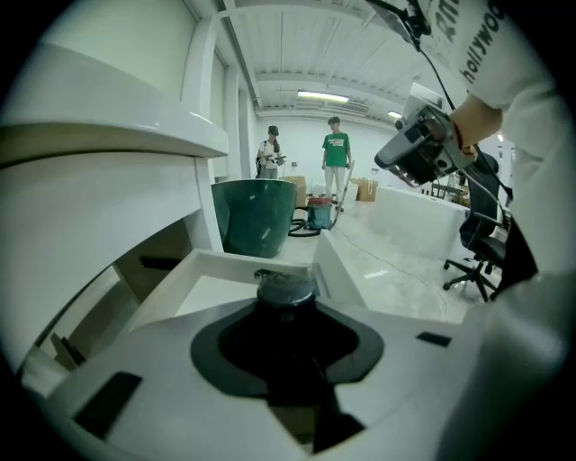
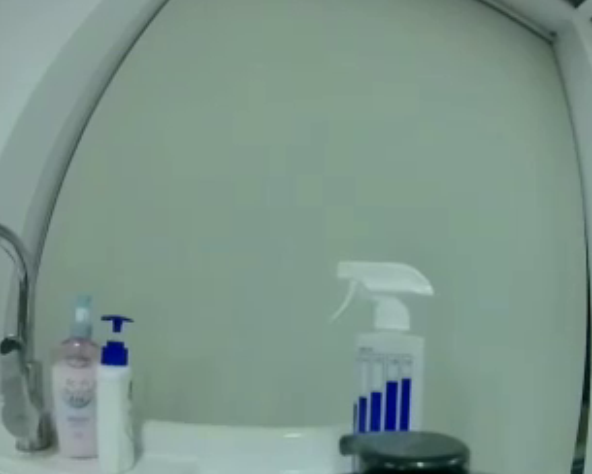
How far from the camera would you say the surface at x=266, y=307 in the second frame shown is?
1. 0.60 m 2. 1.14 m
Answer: 1
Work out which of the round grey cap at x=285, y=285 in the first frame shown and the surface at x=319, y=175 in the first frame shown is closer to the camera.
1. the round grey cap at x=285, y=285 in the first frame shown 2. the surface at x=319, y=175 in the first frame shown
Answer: 1
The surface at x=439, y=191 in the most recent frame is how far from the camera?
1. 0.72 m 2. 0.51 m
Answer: 1
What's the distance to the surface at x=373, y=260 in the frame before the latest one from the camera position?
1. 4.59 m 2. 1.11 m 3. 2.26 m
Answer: 2
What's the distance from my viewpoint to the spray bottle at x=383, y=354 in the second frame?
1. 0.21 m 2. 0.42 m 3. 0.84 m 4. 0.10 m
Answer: 1
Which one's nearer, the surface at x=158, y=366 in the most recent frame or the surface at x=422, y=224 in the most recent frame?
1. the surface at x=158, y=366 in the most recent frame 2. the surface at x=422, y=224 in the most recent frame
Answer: 1
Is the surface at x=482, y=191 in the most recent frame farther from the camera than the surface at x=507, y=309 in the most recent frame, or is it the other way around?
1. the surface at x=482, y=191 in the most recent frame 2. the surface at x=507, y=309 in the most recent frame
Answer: 1
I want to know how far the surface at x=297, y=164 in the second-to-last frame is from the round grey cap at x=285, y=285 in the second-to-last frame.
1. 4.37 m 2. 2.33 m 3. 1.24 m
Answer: 1
